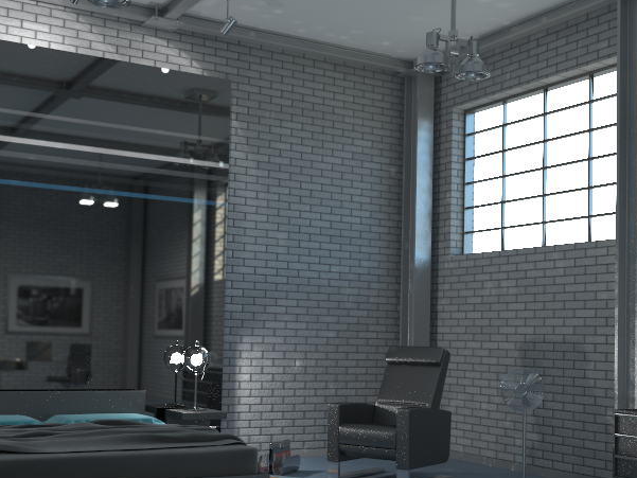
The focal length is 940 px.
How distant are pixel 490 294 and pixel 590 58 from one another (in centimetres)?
230

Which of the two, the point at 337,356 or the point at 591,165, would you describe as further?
the point at 337,356

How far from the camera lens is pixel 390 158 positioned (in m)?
9.76

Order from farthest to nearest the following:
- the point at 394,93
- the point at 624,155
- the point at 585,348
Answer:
the point at 394,93 → the point at 585,348 → the point at 624,155

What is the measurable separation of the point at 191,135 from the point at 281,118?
1.05 meters

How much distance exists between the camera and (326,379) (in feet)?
30.1

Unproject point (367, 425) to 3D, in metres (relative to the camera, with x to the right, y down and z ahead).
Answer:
(0.39, 1.48, 7.40)

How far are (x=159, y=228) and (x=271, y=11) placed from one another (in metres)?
2.15

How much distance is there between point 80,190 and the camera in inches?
312

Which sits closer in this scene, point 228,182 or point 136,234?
point 136,234

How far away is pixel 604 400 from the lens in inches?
298

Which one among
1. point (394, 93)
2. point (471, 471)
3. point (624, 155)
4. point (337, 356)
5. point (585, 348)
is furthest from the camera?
point (394, 93)

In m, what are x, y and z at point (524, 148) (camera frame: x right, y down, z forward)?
(1.93, -0.84, 8.93)

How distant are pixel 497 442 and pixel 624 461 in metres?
2.01

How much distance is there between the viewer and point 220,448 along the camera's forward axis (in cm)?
594

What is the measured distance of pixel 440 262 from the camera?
9558 millimetres

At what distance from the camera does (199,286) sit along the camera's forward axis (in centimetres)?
840

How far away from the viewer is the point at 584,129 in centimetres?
829

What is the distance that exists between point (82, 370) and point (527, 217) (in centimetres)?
425

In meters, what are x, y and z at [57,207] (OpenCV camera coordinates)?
(-2.17, -0.26, 7.81)

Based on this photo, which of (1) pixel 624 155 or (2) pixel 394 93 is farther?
(2) pixel 394 93

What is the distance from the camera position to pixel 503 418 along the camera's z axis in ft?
28.1

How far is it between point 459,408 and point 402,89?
11.0 feet
